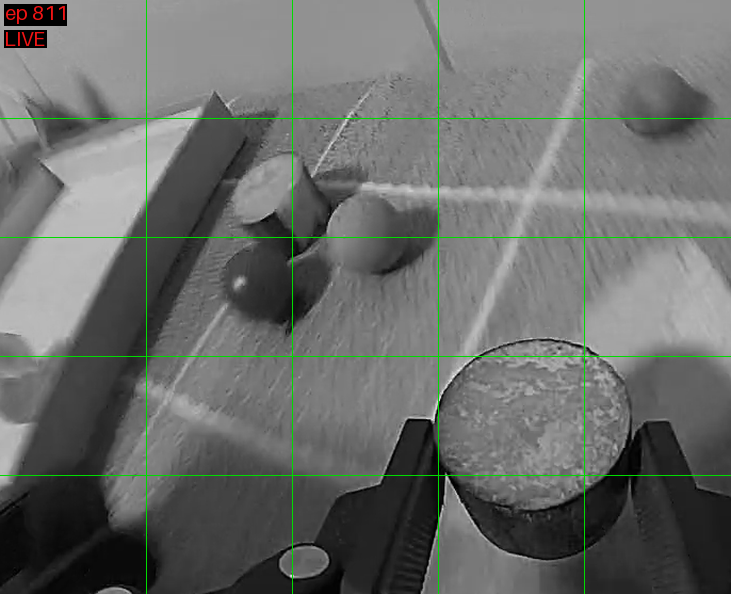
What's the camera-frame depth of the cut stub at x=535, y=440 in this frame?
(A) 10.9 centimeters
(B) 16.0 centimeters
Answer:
A
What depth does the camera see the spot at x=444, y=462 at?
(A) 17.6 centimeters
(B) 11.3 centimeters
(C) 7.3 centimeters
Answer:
B
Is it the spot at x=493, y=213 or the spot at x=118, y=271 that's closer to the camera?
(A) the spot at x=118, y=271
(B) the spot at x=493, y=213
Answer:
B
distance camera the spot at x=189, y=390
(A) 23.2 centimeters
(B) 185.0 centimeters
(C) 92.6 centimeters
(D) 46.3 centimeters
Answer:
A
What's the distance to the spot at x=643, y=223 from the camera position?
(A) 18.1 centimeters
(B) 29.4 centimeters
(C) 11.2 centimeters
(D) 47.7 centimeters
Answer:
A
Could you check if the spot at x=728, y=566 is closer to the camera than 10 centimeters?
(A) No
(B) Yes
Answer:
B
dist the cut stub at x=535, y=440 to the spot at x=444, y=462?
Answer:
1.6 centimeters
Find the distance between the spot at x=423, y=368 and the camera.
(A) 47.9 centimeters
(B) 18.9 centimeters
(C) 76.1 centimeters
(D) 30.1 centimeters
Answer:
B
